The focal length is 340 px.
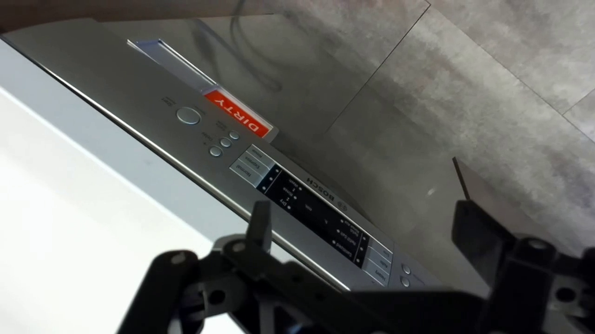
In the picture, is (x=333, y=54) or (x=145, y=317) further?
(x=333, y=54)

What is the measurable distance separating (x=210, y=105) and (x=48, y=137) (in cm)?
14.0

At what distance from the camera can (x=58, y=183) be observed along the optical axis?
0.848 ft

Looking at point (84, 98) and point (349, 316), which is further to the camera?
point (84, 98)

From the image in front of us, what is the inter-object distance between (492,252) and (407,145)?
2.211 feet

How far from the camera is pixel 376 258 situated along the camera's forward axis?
1.053 feet

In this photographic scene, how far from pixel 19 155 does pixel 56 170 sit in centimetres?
3.3

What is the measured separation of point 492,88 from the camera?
923mm

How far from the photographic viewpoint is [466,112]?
37.88 inches

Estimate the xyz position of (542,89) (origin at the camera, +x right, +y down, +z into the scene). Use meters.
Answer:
(0.636, -0.208, 0.896)

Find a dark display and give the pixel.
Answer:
[311, 213]

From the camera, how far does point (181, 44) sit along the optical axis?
17.00 inches

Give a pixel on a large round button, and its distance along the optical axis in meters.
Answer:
[188,115], 0.309 meters

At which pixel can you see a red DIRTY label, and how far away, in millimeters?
[238,113], 377 millimeters

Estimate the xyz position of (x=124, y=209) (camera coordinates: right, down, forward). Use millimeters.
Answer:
(-129, 30, 251)

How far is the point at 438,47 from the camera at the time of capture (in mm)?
916

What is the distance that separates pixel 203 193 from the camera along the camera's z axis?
0.268 m

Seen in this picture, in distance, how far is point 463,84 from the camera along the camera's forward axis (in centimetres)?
93.6

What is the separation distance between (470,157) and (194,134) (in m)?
0.927
